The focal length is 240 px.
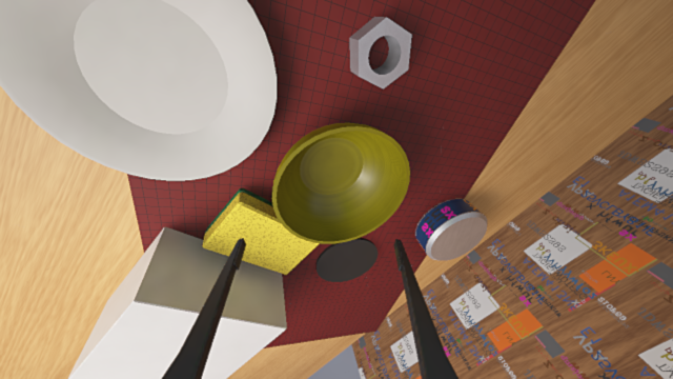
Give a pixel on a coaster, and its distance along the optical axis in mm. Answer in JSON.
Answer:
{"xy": [346, 260], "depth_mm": 324}

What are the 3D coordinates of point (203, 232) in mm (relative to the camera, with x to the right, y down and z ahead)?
(-133, 42, 244)

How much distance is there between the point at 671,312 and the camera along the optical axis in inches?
14.08

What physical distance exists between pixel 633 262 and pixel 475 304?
265 mm

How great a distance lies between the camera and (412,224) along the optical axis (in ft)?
1.058

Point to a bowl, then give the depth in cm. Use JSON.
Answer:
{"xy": [340, 183], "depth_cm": 24.7}

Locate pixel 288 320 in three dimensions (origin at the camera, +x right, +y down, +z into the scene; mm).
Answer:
(-75, 204, 382)

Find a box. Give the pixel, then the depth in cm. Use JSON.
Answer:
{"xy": [176, 311], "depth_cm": 18.7}

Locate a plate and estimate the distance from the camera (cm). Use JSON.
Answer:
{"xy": [142, 80], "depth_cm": 15.8}

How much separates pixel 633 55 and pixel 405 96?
257 millimetres

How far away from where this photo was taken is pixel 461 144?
0.264 metres

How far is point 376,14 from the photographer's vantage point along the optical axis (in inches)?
6.84

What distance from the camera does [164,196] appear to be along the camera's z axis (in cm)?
21.2

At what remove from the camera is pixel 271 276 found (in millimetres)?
281

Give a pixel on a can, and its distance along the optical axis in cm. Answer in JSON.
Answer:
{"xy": [450, 230], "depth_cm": 29.0}

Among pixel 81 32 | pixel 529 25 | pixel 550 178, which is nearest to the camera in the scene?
pixel 81 32

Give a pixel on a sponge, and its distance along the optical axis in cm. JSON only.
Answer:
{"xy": [258, 234], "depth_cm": 23.1}

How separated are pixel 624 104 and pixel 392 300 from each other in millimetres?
409

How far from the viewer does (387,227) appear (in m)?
0.313

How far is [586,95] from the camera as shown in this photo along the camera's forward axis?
0.883ft

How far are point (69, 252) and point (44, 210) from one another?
0.049 m

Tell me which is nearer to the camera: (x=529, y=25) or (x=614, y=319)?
(x=529, y=25)

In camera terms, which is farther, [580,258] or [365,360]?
[365,360]
